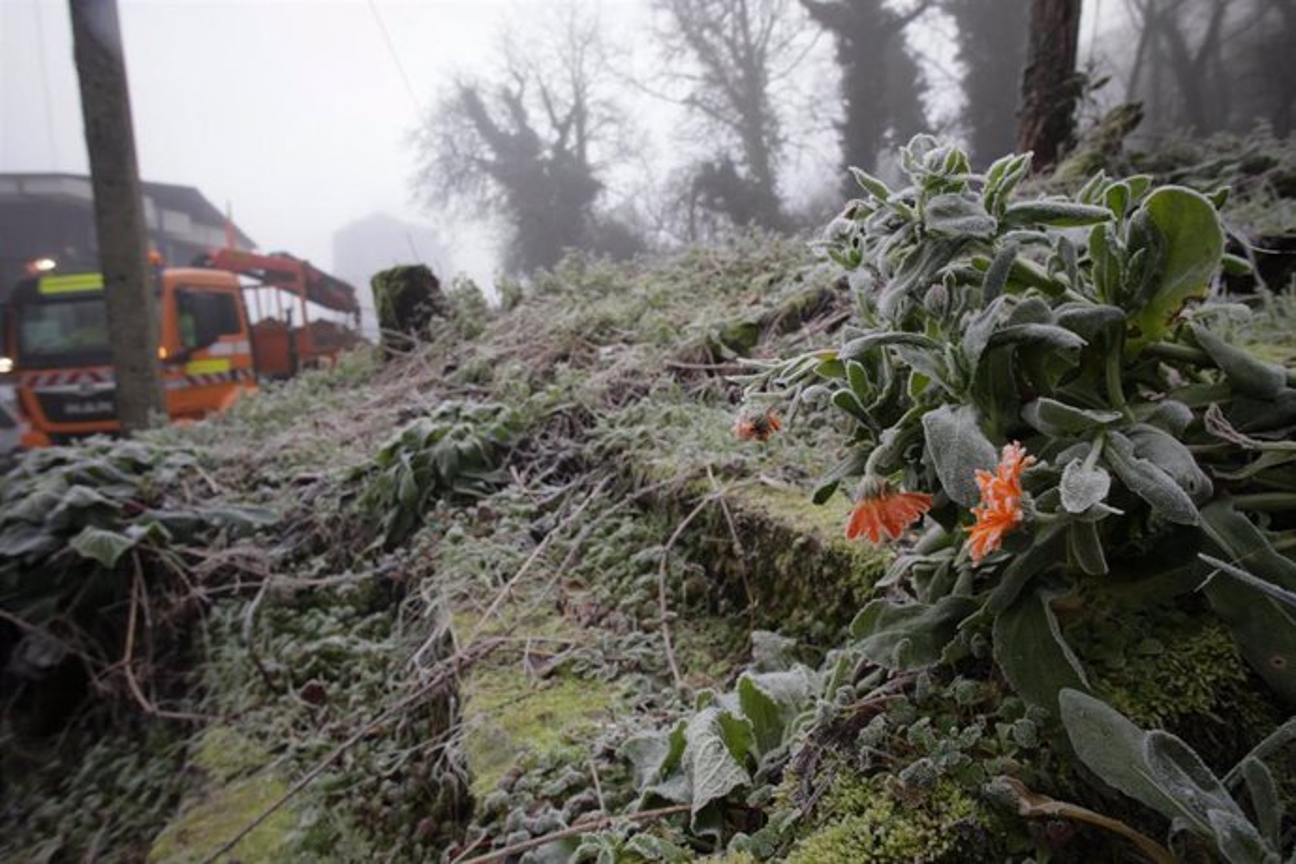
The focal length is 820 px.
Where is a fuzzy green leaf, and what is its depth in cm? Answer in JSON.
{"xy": [1176, 258], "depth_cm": 44.7}
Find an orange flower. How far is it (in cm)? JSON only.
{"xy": [998, 500], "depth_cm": 37.8}
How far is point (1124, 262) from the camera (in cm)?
45.8
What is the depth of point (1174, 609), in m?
0.451
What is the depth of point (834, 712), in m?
0.476
